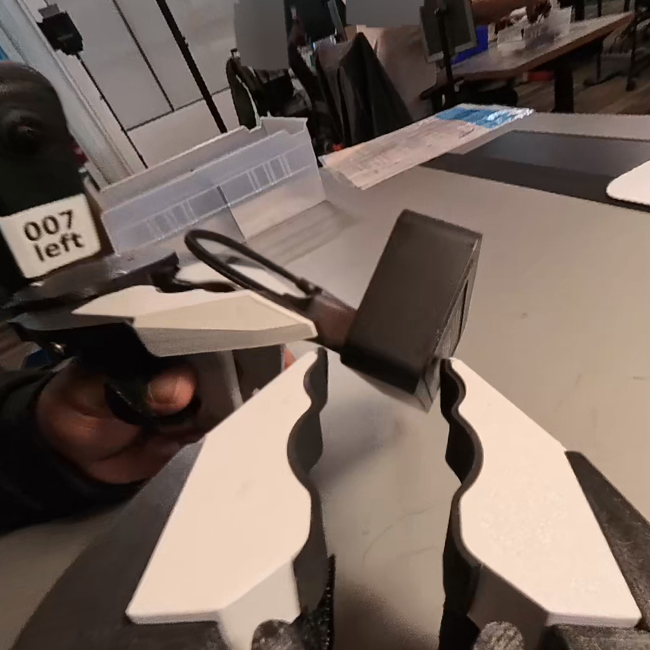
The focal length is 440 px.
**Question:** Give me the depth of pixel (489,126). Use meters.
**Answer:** Around 0.689 meters.

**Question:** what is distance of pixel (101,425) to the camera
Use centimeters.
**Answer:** Around 23.7 centimeters.

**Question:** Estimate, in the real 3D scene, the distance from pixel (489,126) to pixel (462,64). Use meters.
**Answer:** Around 2.255 meters.

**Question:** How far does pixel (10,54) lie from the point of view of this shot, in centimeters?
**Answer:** Around 515.5 centimeters.

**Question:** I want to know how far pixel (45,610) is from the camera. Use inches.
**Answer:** Around 2.5 inches.

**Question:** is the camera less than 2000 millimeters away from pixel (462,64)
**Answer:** No.

